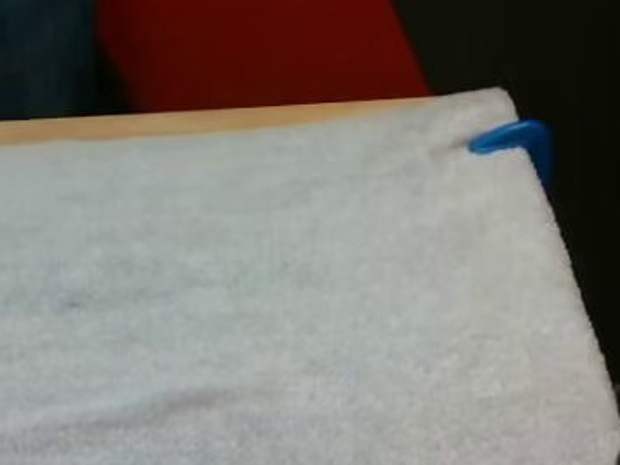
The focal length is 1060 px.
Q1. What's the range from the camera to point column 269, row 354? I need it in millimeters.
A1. around 562 millimeters

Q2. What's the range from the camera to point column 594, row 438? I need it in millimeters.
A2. around 511 millimeters

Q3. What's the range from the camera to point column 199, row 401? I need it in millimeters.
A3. around 535 millimeters

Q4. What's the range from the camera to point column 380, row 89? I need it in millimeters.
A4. around 1037 millimeters

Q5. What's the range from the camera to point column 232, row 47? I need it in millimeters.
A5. around 1015 millimeters

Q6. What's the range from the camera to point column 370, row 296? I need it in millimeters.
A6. around 599 millimeters

